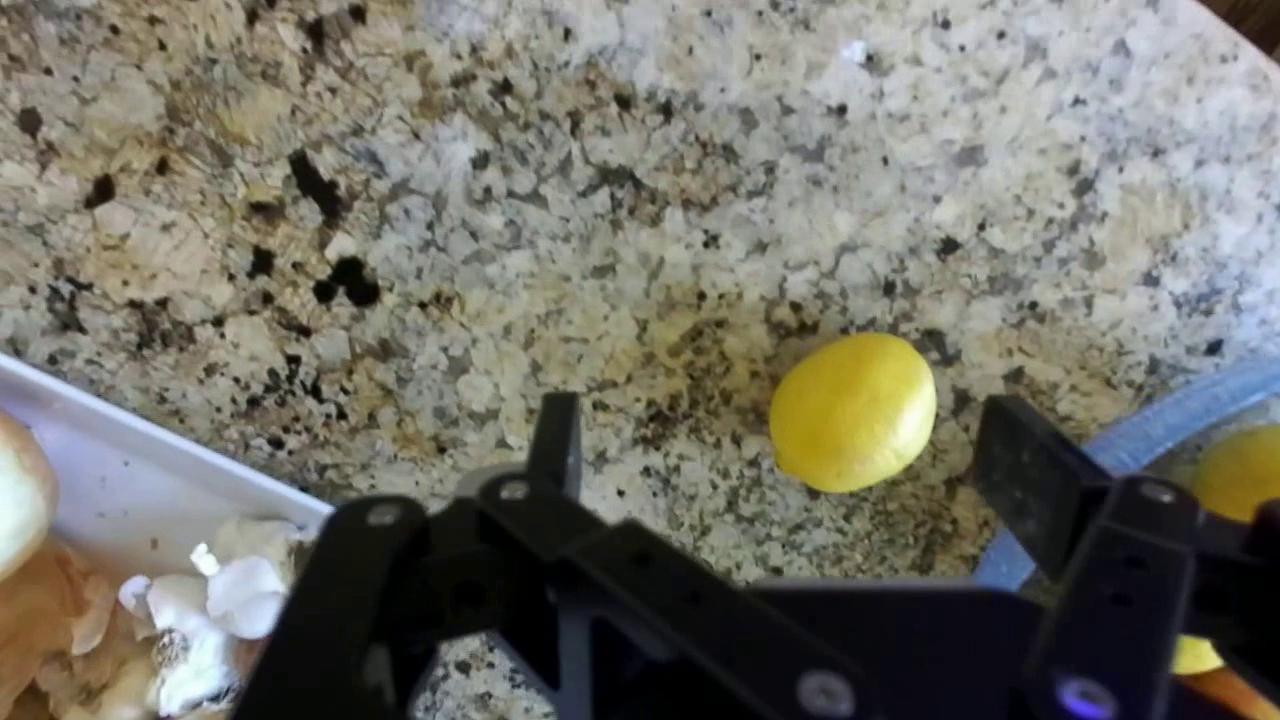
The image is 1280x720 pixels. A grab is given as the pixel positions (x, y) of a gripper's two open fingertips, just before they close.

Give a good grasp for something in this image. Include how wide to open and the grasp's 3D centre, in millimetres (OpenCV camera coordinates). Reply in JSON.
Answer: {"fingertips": [[747, 367], [941, 445]], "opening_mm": 89, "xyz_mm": [83, 19, 301]}

